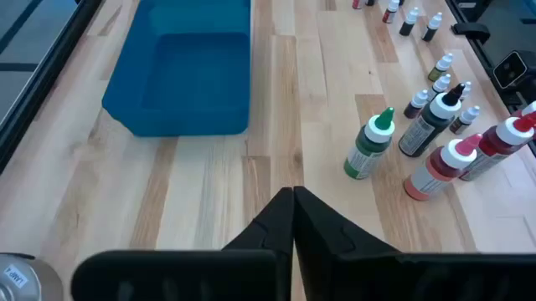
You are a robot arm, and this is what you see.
- if the hand moves 15 centimetres straight ahead, does it still fall short of the black-tipped bottle at pixel (434, 119)
Options: Yes | No
- Yes
- What is the fingertip distance to the red bottle at pixel (507, 136)?
Options: 16 centimetres | 29 centimetres | 98 centimetres | 54 centimetres
- 29 centimetres
- What's the sideways correction so the jaws line up with the black-tipped bottle at pixel (434, 119)?
Options: 18 centimetres to the right | 18 centimetres to the left
- 18 centimetres to the right
